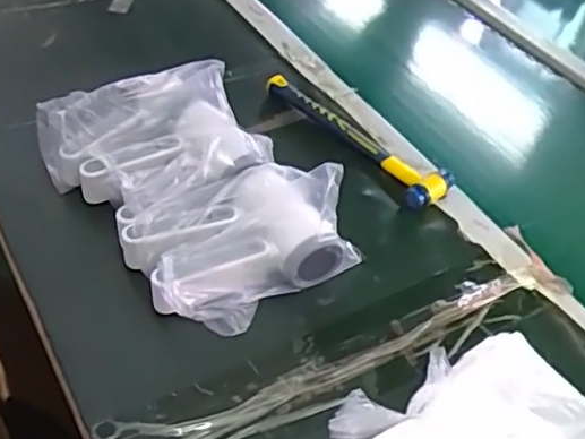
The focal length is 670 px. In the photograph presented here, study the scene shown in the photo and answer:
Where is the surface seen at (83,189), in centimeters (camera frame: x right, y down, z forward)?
(-19.7, -2.8, 62.1)

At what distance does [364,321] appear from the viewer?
58.8 centimetres

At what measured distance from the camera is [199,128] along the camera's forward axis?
25.34 inches

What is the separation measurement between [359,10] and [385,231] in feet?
4.821

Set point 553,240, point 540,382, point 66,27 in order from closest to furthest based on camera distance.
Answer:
point 540,382, point 66,27, point 553,240

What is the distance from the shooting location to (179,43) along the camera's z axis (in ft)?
2.792

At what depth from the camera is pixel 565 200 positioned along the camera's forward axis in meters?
2.004

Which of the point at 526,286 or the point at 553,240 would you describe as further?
the point at 553,240

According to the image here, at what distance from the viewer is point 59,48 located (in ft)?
2.704

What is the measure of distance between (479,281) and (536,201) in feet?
5.409

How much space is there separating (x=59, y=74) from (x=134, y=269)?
0.351 meters

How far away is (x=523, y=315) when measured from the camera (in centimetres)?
60.0

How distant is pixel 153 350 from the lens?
1.761 feet

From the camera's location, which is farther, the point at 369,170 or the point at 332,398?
the point at 369,170

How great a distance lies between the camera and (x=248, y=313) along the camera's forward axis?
570 mm

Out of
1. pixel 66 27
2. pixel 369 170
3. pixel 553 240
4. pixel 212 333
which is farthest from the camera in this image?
pixel 553 240

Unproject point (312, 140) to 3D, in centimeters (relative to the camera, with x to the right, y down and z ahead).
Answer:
(2.2, -8.7, 76.0)

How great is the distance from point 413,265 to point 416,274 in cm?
1.2

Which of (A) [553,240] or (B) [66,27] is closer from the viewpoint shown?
(B) [66,27]

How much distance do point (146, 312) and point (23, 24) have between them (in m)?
0.498

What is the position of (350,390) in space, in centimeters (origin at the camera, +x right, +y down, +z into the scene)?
(4.5, 13.5, 52.7)

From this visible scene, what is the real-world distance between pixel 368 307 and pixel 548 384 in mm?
163

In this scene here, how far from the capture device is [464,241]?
2.213 feet
